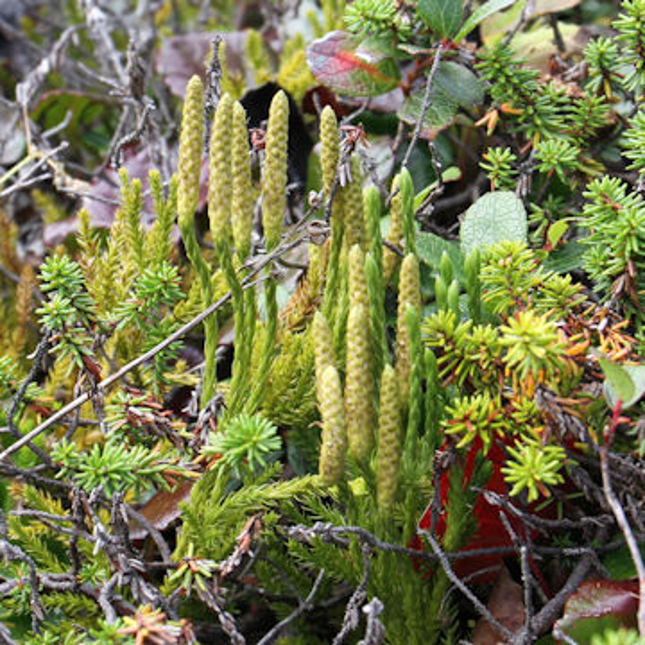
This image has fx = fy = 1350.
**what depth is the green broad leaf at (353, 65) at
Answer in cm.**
28.7

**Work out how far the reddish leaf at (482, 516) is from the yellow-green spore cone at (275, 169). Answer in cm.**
7.1

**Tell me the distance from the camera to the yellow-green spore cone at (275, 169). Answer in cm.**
22.6

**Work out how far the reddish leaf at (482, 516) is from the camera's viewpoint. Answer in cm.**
23.7

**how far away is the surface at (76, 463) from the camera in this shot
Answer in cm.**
22.3

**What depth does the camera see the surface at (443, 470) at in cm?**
22.7

